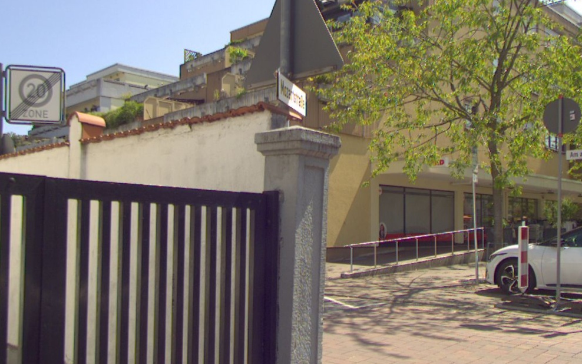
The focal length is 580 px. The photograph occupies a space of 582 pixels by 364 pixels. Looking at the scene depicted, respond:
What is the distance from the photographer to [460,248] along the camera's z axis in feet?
75.9

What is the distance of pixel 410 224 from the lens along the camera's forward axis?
23.2 metres

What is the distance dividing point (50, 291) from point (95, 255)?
3105mm

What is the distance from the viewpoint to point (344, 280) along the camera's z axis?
14.8 metres

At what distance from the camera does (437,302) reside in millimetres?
10867

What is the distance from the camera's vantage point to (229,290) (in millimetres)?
12943

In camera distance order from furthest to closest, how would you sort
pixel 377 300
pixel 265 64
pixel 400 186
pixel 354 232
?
pixel 400 186, pixel 354 232, pixel 377 300, pixel 265 64

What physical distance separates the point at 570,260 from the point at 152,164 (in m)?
9.98

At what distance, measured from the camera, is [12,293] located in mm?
5616

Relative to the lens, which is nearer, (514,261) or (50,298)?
(50,298)

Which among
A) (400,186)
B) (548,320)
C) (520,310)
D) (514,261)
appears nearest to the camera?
(548,320)

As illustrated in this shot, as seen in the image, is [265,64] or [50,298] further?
[50,298]

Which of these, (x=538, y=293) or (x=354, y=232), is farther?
(x=354, y=232)

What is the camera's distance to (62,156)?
4989mm

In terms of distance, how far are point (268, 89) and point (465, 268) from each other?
8.27 meters

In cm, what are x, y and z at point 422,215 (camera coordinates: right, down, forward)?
(519, 128, 2376)

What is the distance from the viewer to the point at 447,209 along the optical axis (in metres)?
25.2

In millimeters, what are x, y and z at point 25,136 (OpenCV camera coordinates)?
(-24926, -4126, 53229)

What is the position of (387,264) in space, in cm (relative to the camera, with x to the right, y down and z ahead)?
(274, 229, 1691)

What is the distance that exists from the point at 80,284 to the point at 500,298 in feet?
29.6

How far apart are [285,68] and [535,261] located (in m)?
9.99

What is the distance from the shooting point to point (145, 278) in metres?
4.21

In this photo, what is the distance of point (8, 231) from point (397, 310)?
849cm
